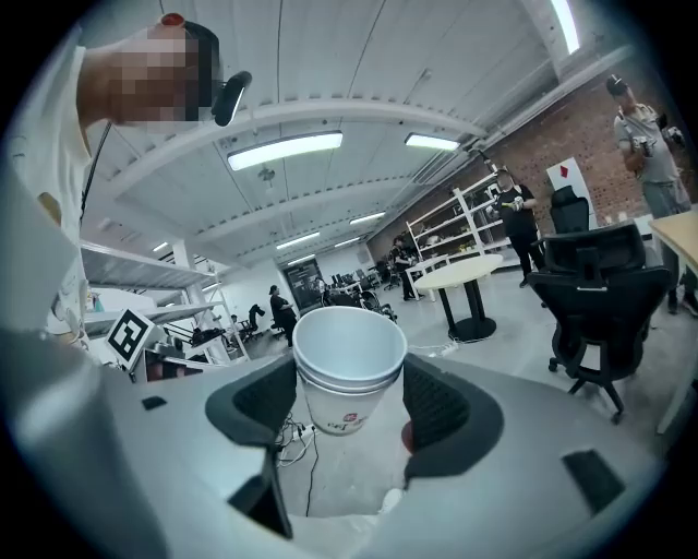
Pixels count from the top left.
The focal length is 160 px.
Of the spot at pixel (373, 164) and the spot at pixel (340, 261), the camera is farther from the spot at pixel (340, 261).
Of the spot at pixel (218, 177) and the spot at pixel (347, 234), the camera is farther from the spot at pixel (347, 234).
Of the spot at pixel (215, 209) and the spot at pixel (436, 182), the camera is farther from the spot at pixel (436, 182).
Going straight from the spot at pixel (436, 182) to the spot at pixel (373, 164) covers 7.6 feet.
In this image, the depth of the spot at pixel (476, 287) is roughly 5.3 feet.
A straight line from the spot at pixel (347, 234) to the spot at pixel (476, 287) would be 15.2 feet long.
